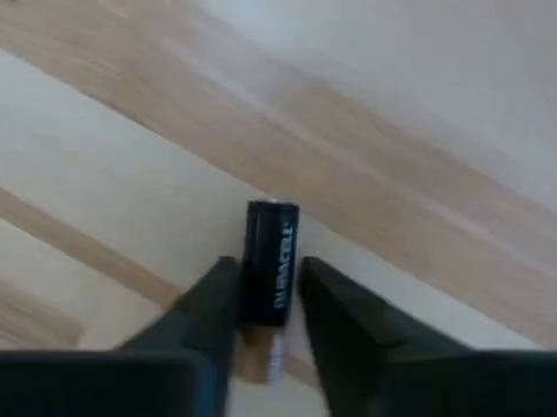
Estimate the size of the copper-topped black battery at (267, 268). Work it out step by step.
Real size ≈ 2.9 cm
Edge pixels: (263, 325), (273, 200)
Size in pixels = √((273 - 263)² + (325 - 200)²) = 125 px
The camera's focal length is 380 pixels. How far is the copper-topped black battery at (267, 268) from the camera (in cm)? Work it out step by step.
Depth = focal length × real size / size in pixels = 380 × 2.9 / 125 = 8.8 cm
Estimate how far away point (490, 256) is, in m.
0.093
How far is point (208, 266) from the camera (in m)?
0.092
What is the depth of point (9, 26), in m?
0.088
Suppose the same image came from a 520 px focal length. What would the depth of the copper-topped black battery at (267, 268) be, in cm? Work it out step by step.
Depth = focal length × real size / size in pixels = 520 × 2.9 / 125 = 12.1 cm
